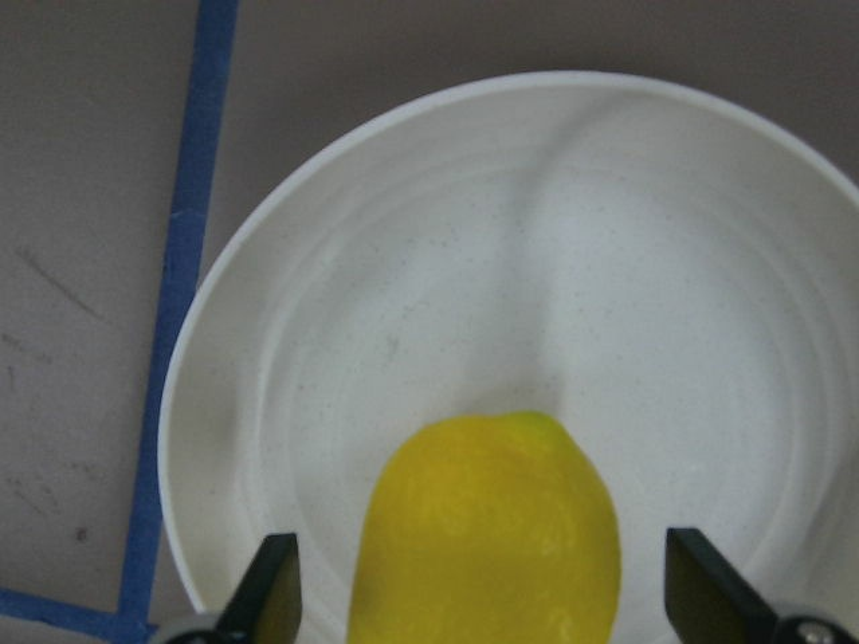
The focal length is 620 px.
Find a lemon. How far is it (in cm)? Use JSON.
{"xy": [490, 544], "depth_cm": 13.1}
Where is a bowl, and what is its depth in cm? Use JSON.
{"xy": [610, 254], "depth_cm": 15.0}
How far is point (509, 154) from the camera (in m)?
0.142
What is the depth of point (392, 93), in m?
0.146
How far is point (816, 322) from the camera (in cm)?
15.0
